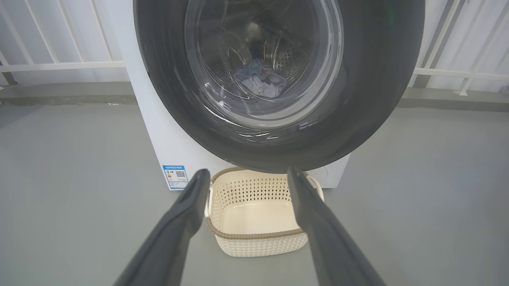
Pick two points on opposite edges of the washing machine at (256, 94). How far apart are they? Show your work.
True span ≈ 53.2 cm
Opposite edges: (135, 94), (401, 94)
Span in pixels = 401 - 135 = 266 px
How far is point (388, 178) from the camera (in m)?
0.736
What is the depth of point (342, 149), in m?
0.354
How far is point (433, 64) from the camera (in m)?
1.223
